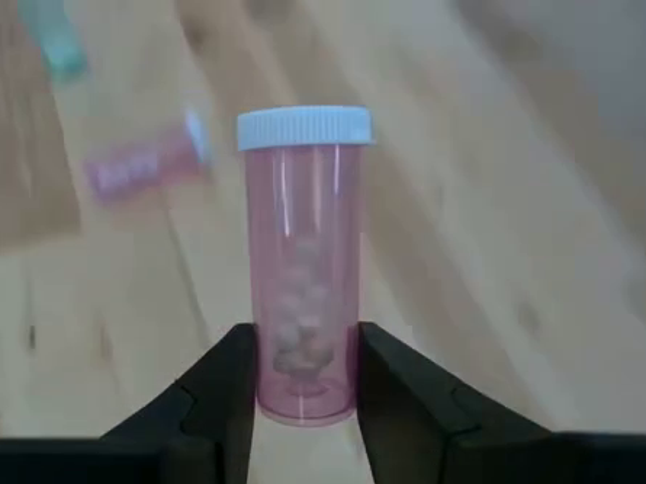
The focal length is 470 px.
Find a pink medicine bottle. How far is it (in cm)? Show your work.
Position in the image: (304, 262)
Edges: (302, 107), (325, 423)
Size in the image = √((325 - 302)² + (423 - 107)²) = 317 px
Real size ≈ 6.2 cm
Distance = focal length · real size / size in the image = 470 · 6.2 / 317 = 9.2 cm
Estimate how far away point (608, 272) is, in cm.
23.0
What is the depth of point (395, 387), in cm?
7.7
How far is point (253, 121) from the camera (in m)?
0.088
